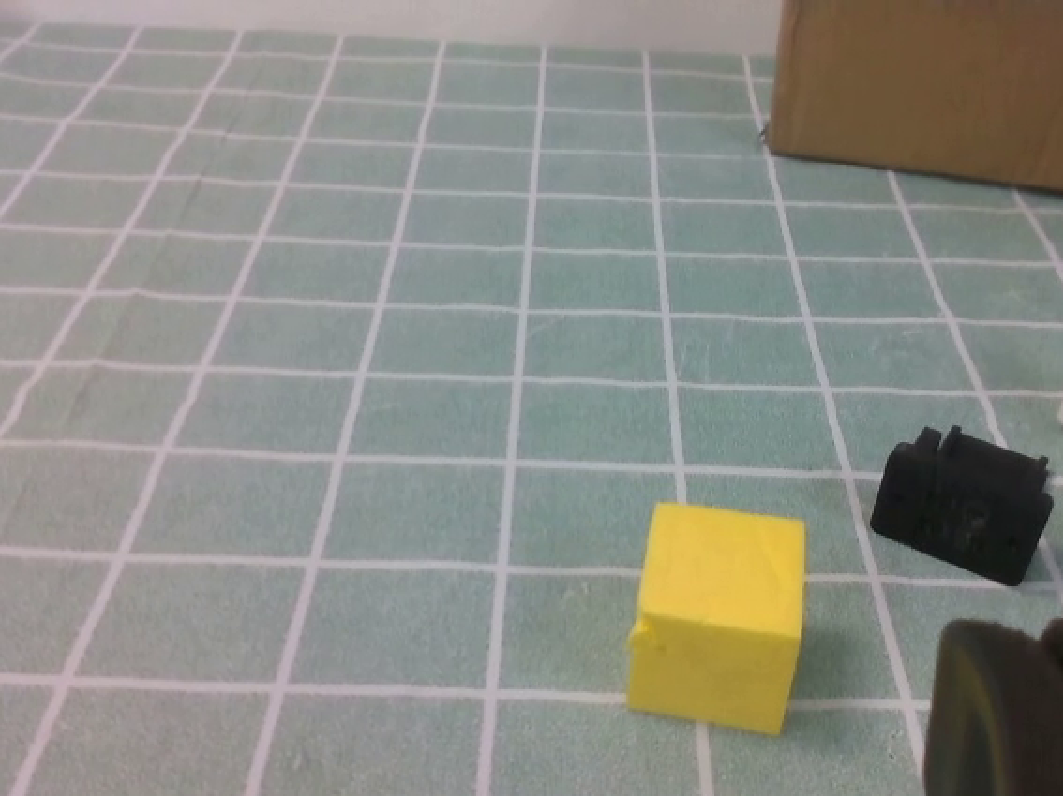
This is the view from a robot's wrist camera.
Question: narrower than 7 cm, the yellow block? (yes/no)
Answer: Yes

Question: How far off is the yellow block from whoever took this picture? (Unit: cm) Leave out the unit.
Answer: 24

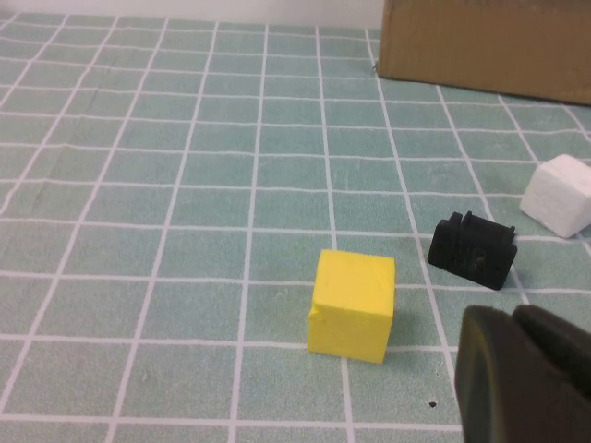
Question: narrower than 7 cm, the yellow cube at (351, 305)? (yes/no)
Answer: Yes

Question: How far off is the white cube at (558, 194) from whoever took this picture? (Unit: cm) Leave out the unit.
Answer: 32

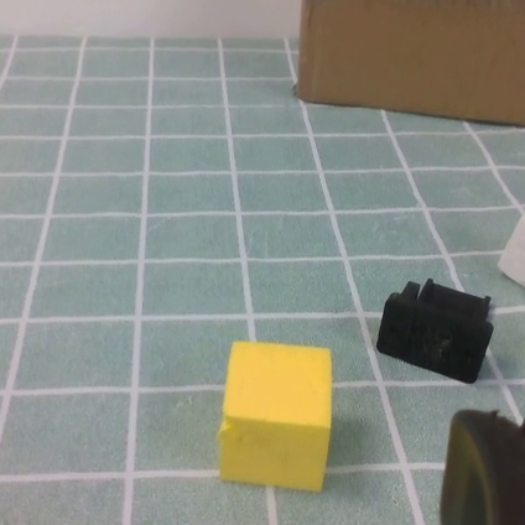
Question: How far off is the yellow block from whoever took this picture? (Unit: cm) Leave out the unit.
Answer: 24

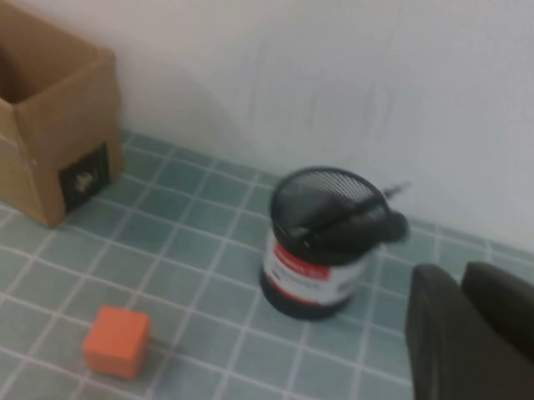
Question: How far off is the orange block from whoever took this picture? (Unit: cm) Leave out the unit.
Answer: 36

